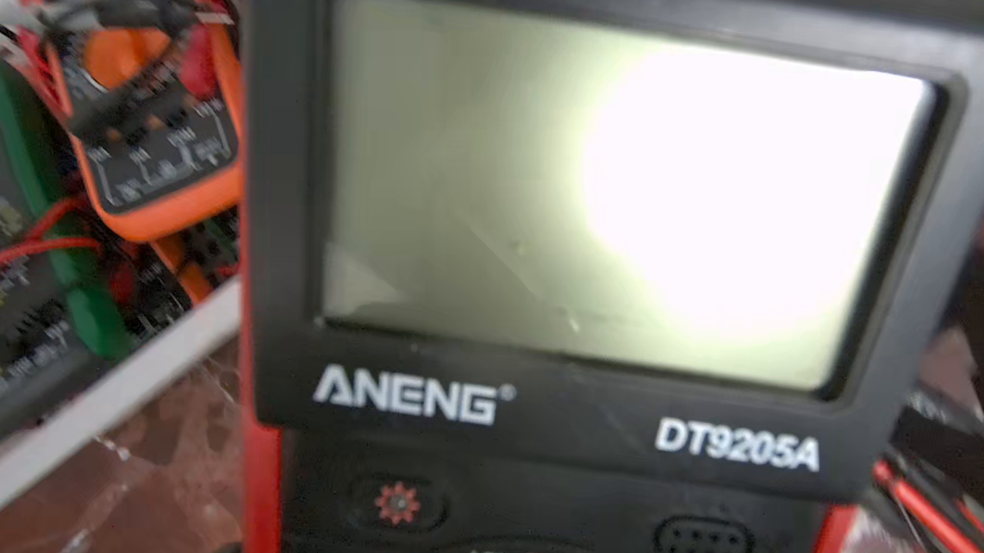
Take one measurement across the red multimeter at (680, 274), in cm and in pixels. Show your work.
True span ≈ 8.1 cm
Edge pixels: (246, 271), (956, 276)
Span in pixels = √((956 − 246)² + (276 − 271)²) = 710 px
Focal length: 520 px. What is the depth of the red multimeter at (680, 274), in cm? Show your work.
Depth = focal length × true span / span in pixels = 520 × 8.1 / 710 = 5.9 cm
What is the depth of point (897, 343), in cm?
6.2
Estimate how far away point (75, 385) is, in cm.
22.1
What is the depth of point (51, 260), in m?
0.222
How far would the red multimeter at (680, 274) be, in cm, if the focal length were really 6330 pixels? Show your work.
Depth = focal length × true span / span in pixels = 6330 × 8.1 / 710 = 72.2 cm
